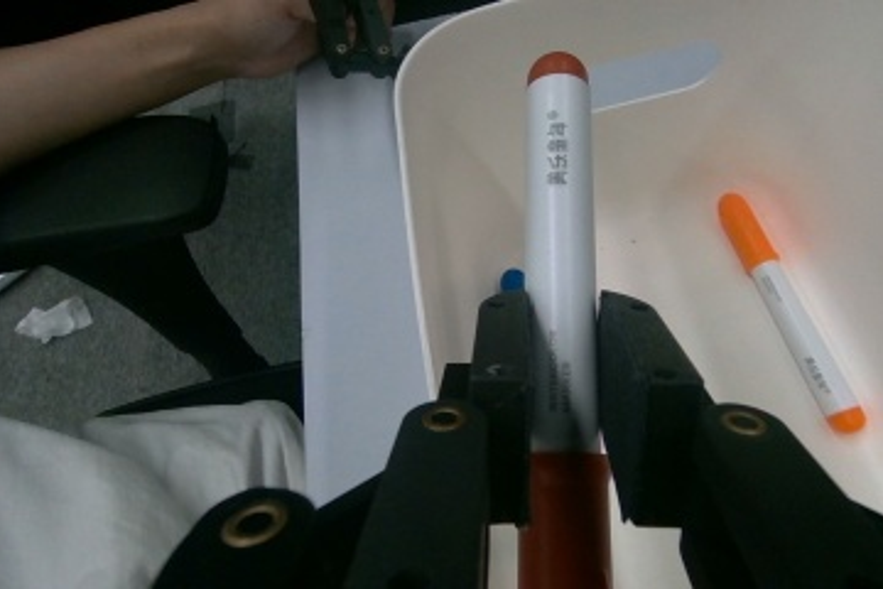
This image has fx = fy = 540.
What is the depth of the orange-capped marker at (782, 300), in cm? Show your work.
Actual size: about 13.4 cm
Opposite edges: (724, 195), (855, 434)
Apparent size = sqrt((855 - 724)^2 + (434 - 195)^2) = 273 px
Depth = focal length * actual size / apparent size = 540 * 13.4 / 273 = 26.5 cm
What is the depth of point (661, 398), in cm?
7.3
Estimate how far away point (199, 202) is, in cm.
32.0
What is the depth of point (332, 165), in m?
0.353
